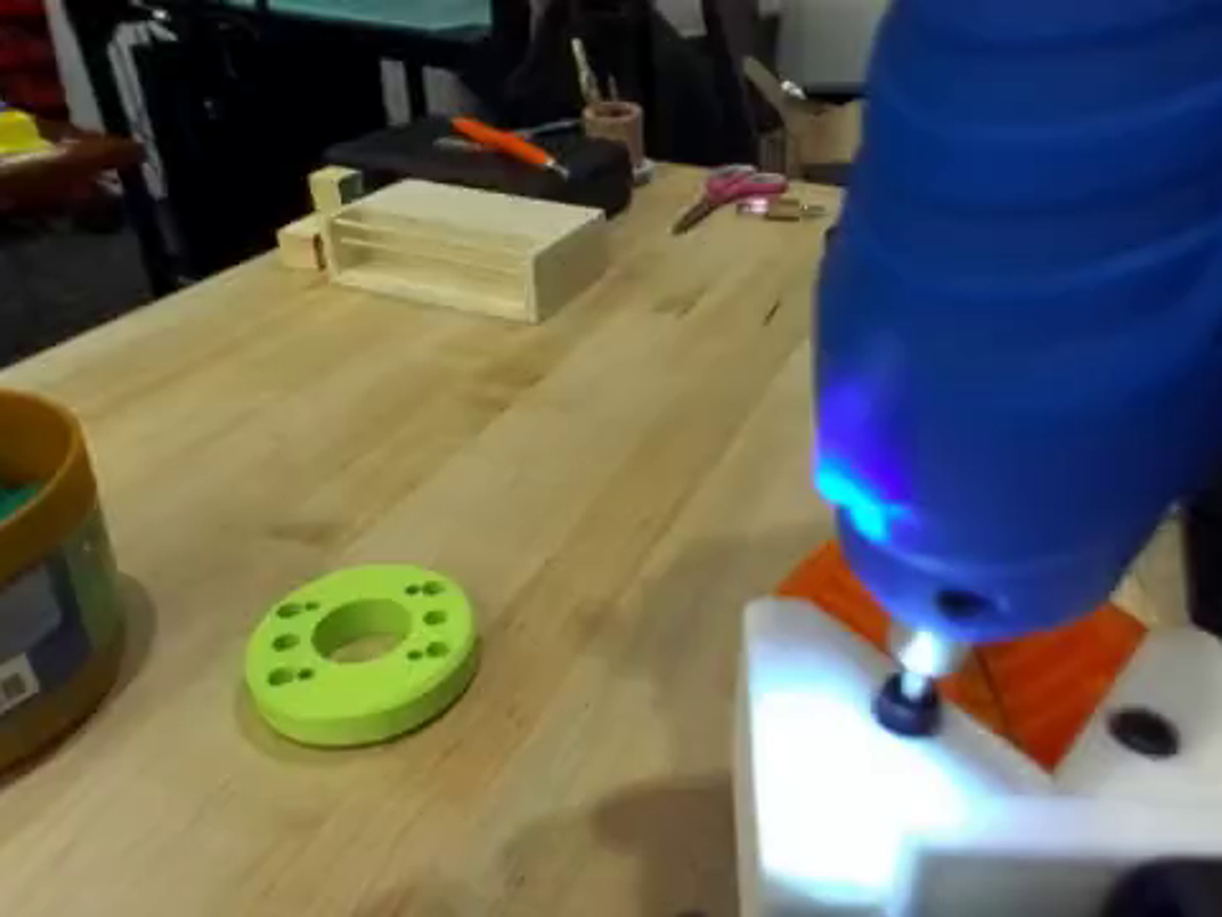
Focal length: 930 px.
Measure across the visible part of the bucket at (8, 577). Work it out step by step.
Actual size ≈ 14.6 cm
Edge pixels: (8, 390), (8, 770)
Apparent size = 770 − 390 = 380 px
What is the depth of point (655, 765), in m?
0.345
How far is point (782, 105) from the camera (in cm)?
154.1
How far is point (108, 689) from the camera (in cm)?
36.2
